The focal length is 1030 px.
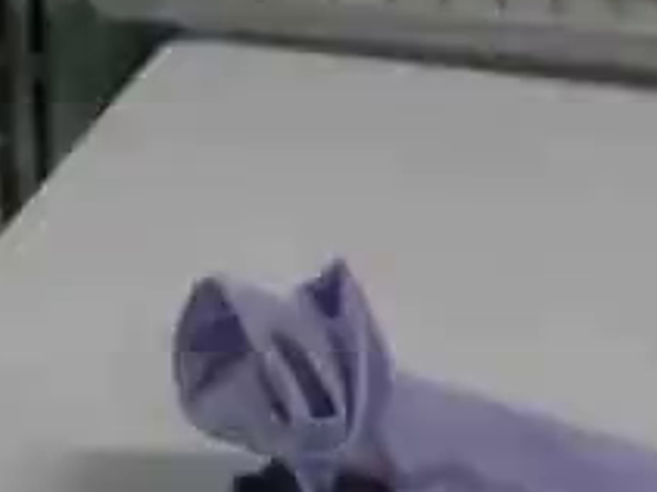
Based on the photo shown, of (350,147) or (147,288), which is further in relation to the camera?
(350,147)

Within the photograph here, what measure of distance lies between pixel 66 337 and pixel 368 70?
0.344 m

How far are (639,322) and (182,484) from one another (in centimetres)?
20.0

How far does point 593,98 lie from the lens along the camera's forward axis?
63.4 centimetres

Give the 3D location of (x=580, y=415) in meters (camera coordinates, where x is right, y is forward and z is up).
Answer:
(0.083, 0.351, -0.057)

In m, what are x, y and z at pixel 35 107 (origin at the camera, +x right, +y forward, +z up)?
(-0.293, 1.004, 0.138)

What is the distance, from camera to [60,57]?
101.3 centimetres

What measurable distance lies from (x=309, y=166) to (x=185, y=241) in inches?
4.03

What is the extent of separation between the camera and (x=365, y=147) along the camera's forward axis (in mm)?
537

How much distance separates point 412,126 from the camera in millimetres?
569

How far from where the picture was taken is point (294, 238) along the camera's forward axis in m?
0.442

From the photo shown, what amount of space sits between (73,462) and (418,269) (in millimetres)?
177

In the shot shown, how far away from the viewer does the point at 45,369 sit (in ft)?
1.123

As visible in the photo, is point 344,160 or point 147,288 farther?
point 344,160

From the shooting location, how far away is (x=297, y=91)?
60.5cm

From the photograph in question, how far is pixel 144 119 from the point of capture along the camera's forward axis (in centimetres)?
54.6
